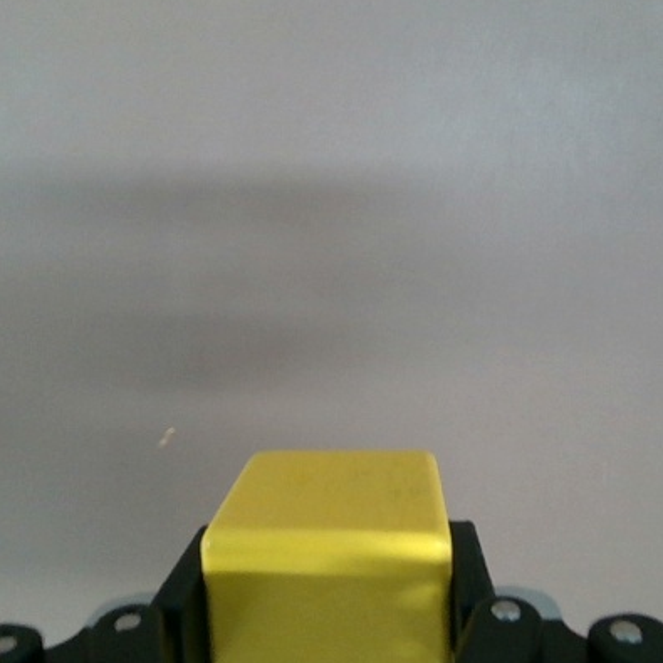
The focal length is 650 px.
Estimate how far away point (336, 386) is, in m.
0.443
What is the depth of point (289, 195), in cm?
41.3
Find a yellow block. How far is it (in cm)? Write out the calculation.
Position in the image: (328, 549)
Endpoints: (207, 584), (448, 584)
Apparent size = 448 - 207 = 241 px
Physical size ≈ 4.8 cm
Distance = focal length · physical size / apparent size = 650 · 4.8 / 241 = 12.9 cm
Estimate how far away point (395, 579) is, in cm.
12.6
